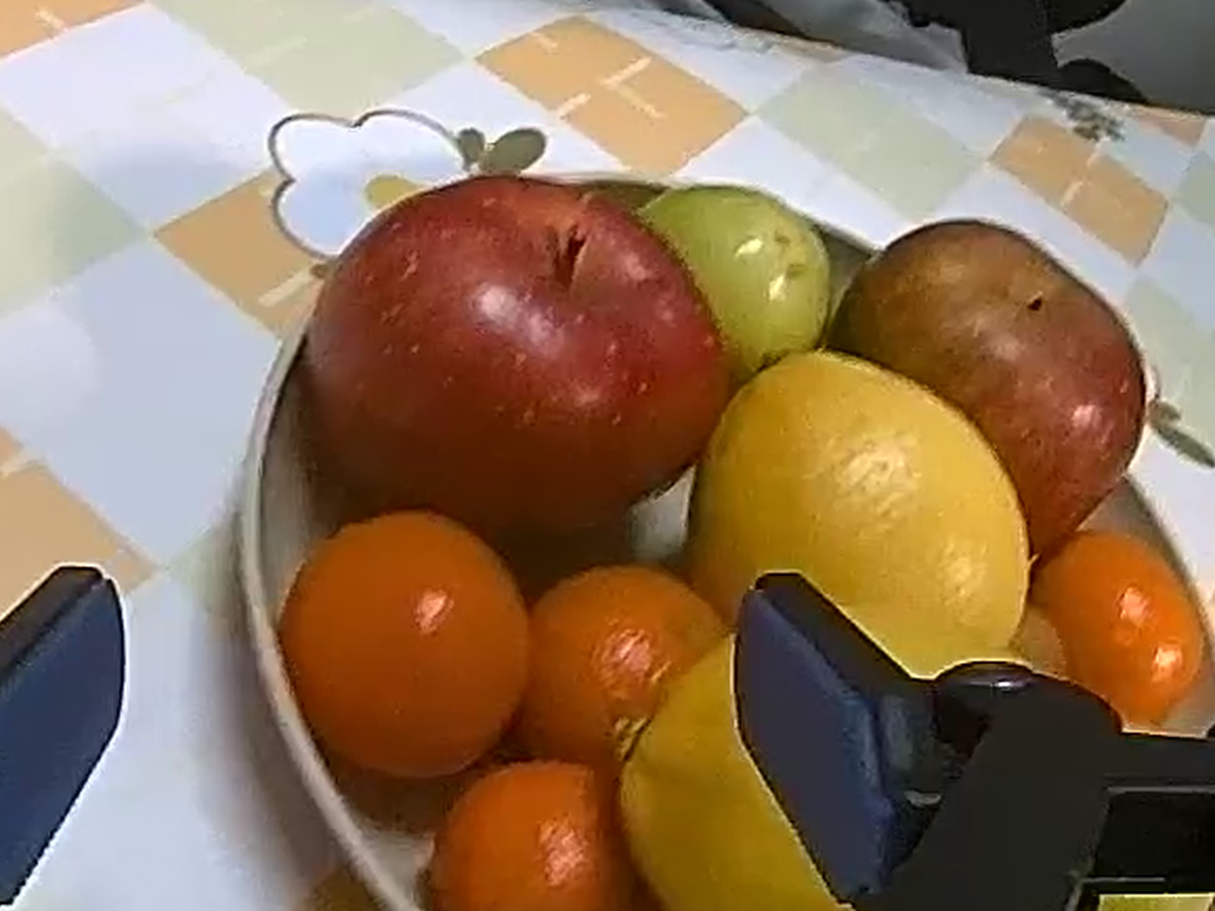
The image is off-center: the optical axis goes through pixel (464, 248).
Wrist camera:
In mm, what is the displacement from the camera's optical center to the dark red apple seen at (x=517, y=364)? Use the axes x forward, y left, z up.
(229, -14, -19)

